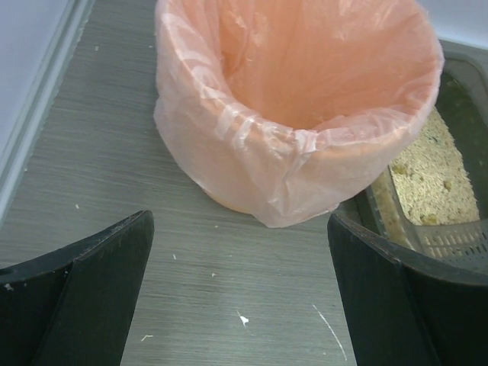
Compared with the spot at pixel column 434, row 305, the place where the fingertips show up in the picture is higher.
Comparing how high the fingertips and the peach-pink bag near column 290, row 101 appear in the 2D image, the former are lower.
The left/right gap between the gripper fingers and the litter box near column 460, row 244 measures 11 in right.
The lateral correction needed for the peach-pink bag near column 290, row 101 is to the right.
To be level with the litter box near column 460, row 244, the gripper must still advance 4 in.
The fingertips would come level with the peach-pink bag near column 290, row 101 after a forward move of 10 in.
